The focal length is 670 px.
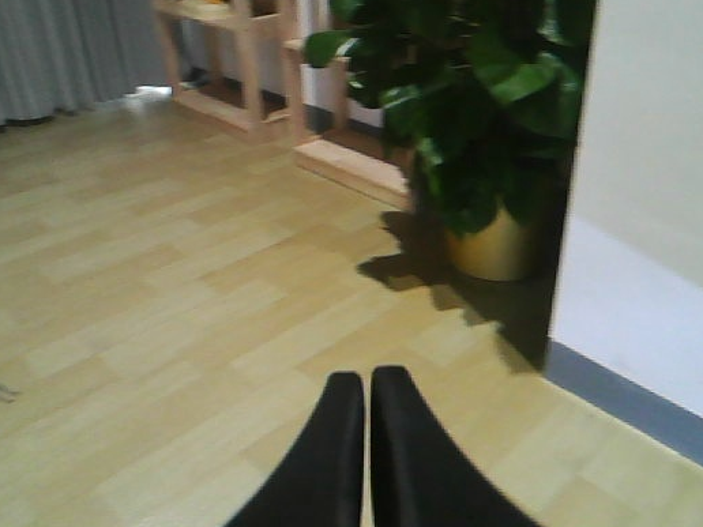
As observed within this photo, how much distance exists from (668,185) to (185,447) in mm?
1030

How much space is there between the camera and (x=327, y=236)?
2.130m

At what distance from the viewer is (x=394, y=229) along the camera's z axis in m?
2.160

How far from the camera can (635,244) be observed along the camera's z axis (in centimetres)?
123.6

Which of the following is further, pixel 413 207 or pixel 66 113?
pixel 66 113

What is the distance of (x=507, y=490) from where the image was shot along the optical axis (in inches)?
49.78

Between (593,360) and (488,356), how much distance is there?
0.262 meters

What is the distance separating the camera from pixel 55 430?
1.414 metres

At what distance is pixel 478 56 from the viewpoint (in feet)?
4.287

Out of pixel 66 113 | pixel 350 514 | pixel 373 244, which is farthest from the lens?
pixel 66 113

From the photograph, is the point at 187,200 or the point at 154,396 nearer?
the point at 154,396

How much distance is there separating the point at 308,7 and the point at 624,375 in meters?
1.798

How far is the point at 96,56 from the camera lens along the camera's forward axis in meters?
3.123

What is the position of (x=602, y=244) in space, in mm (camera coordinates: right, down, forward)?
(483, -37, 1290)

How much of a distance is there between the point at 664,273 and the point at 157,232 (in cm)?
152.2

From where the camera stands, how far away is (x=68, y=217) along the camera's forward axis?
2.259 meters

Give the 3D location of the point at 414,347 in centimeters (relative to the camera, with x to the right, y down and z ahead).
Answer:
(15.4, 20.5, 163.7)

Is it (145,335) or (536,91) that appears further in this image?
(145,335)

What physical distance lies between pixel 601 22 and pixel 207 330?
1130 millimetres

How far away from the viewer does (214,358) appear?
1.614m

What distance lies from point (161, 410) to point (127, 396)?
0.309 feet

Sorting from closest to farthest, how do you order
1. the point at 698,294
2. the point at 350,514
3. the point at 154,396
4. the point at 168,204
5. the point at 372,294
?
the point at 350,514, the point at 698,294, the point at 154,396, the point at 372,294, the point at 168,204

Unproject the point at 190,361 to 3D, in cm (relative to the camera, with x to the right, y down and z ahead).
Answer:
(-37.9, 23.1, 160.4)
